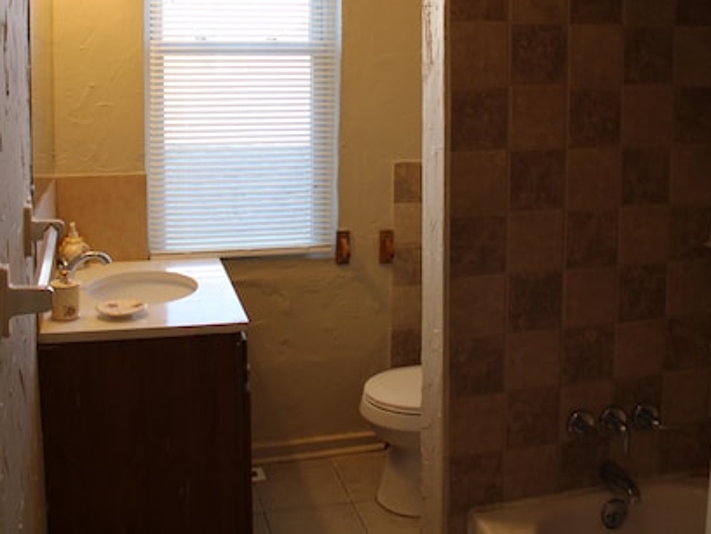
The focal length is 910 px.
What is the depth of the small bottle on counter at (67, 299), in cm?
237.5
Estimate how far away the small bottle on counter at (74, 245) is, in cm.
288.7
